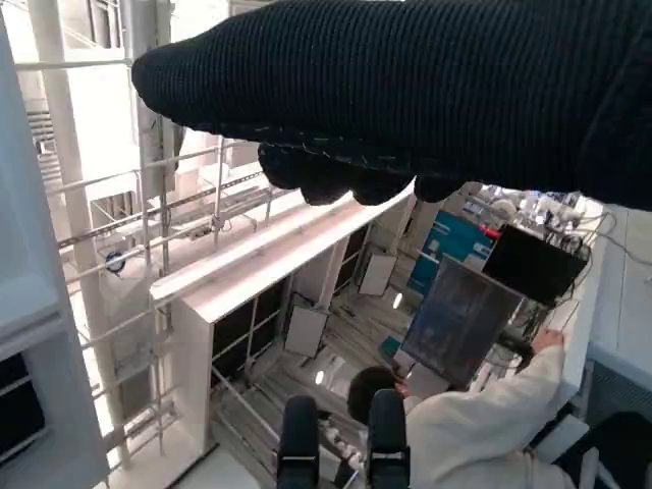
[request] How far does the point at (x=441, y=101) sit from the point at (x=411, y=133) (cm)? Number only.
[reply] 0.7
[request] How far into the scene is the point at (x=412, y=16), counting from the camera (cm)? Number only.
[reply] 6.2
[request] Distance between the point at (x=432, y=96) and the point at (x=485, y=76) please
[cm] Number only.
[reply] 0.8
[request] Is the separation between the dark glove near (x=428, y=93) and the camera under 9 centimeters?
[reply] yes
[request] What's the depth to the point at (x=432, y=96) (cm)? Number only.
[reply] 6.2
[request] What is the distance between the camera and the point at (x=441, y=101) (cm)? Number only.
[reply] 6.2
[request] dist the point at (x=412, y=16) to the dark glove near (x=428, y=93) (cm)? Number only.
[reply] 1.2
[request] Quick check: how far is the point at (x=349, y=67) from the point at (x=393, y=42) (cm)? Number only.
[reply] 0.8
